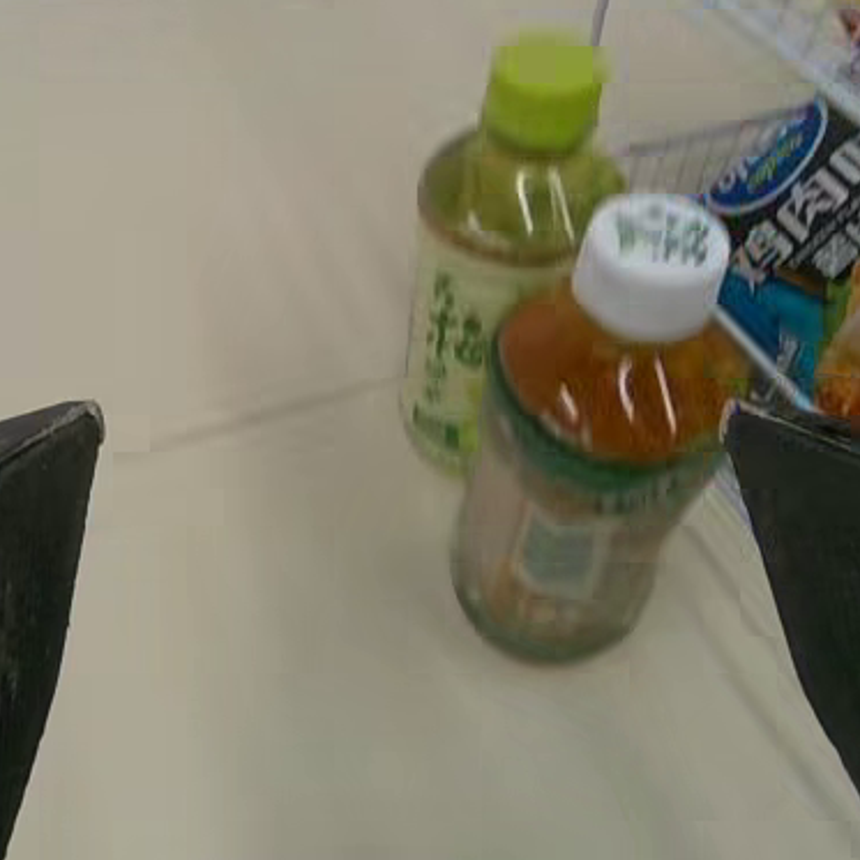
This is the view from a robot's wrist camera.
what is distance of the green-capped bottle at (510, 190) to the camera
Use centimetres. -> 24.7 cm
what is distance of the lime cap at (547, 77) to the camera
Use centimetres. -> 23.2 cm
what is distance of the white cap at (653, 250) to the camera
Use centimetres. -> 18.6 cm
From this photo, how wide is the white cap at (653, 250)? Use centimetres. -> 2.9 cm
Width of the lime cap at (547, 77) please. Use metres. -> 0.028 m
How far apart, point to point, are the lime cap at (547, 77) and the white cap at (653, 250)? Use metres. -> 0.068 m
